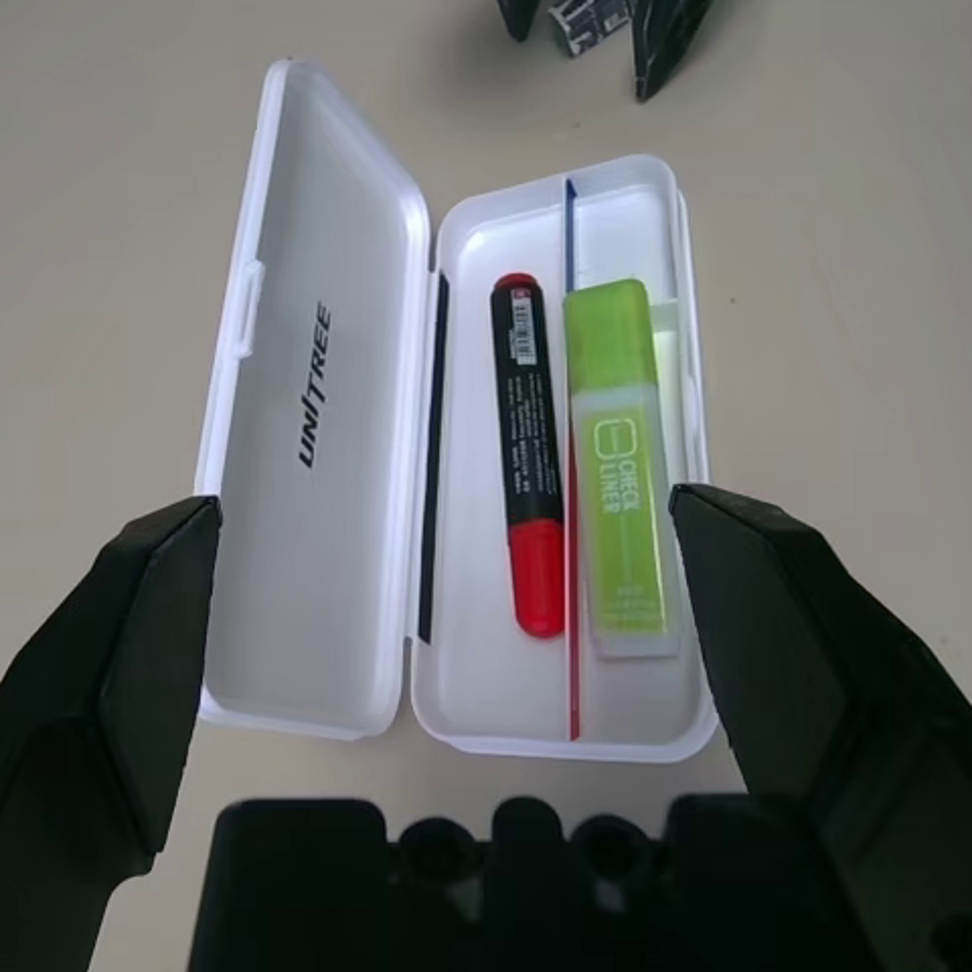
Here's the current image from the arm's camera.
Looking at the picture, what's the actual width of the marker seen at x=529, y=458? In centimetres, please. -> About 1.7 centimetres
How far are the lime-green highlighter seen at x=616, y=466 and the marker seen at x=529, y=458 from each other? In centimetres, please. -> About 2.8 centimetres
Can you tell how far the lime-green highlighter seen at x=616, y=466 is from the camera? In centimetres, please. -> About 23.1 centimetres
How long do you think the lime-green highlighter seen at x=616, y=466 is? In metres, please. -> About 0.111 metres
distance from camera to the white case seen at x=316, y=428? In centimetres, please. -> About 23.6 centimetres
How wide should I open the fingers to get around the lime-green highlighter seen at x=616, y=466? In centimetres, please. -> About 2.4 centimetres
